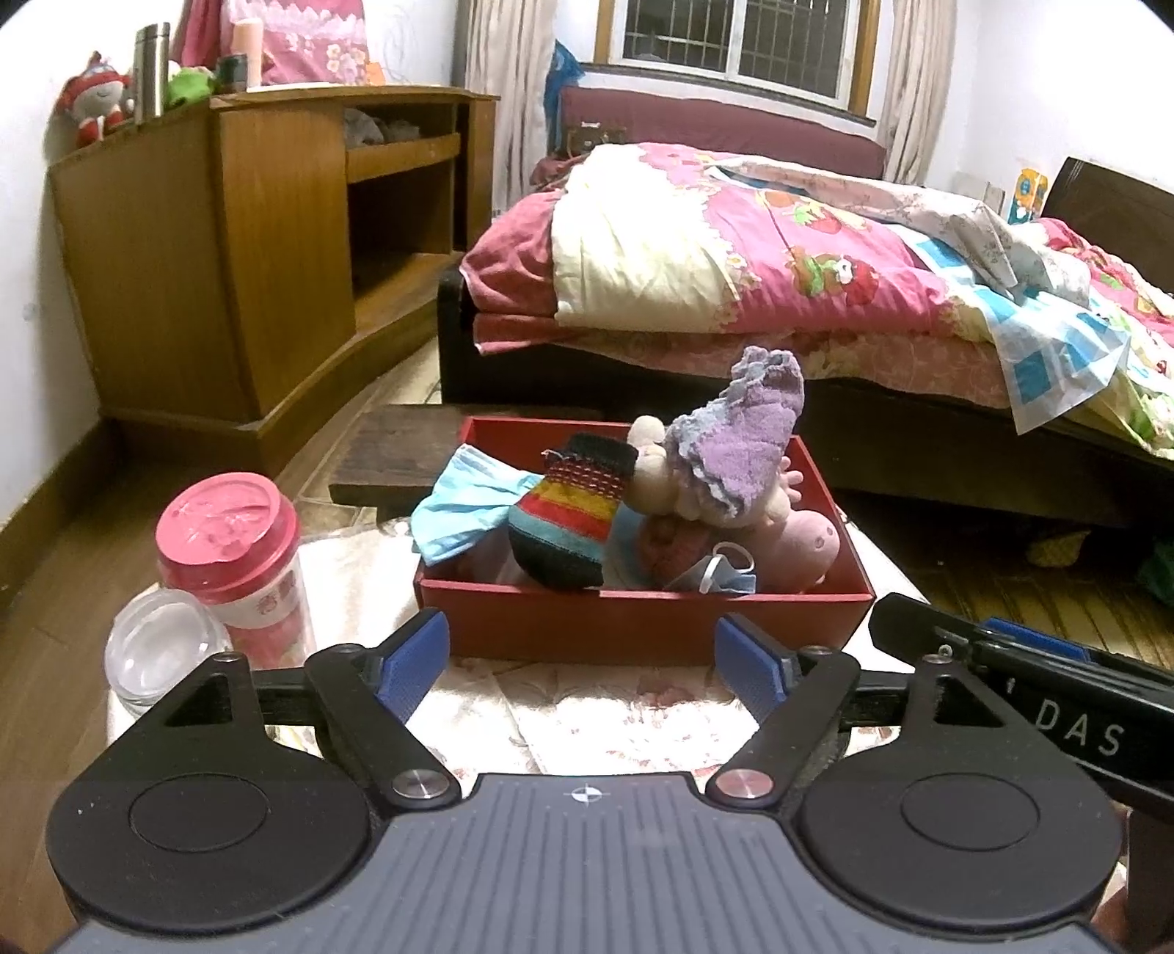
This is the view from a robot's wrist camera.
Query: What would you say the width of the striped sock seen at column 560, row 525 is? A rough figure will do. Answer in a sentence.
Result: I'd estimate 5 centimetres.
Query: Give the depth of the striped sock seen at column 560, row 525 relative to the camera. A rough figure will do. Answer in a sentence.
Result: That's 30 centimetres.
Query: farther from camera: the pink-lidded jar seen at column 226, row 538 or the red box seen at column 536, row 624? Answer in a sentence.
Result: The farther one is the red box.
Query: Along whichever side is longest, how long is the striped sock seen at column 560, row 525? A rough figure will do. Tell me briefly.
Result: around 9 centimetres
